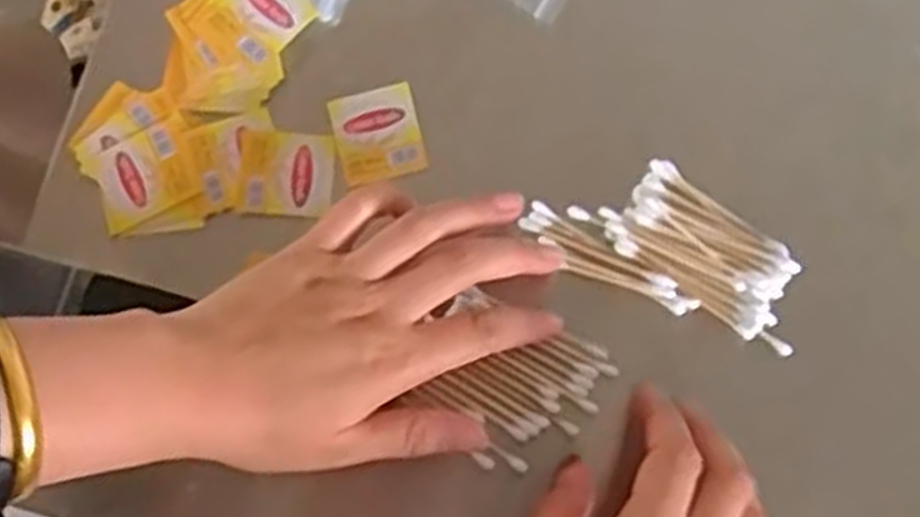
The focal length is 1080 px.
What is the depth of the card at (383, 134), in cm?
49.9
